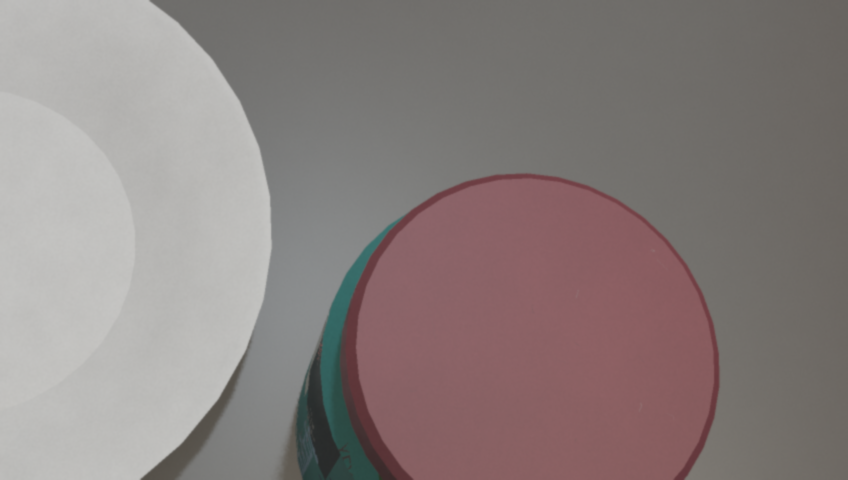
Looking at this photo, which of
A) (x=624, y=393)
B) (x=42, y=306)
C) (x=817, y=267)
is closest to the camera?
(x=624, y=393)

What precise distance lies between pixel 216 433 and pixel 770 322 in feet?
0.543

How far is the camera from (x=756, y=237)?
42.5cm

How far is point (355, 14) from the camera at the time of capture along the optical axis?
1.402ft

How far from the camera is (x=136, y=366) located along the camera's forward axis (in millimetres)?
372

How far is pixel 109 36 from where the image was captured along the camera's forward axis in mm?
394

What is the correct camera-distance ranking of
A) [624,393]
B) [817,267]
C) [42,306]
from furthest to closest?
1. [817,267]
2. [42,306]
3. [624,393]

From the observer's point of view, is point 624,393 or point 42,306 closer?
point 624,393

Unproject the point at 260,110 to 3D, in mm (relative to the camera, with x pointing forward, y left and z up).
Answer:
(412, 48, 38)

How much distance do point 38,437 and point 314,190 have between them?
10.4cm

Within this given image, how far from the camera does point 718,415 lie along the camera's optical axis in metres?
0.405

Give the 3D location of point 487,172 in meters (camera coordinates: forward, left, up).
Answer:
(0.418, -0.019, 0.020)

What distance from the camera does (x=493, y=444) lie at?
0.290 meters

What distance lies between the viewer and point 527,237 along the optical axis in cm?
30.6

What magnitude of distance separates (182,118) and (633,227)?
0.466ft

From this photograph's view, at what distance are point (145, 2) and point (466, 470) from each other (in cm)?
17.7

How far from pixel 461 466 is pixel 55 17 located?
188 mm

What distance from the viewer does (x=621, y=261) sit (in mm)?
308

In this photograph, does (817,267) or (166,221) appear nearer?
(166,221)

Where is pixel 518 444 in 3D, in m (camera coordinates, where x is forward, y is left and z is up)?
(0.291, -0.020, -0.042)

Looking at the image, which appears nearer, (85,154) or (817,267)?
(85,154)

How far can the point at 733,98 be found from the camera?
1.442 ft

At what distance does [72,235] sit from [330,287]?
0.239ft
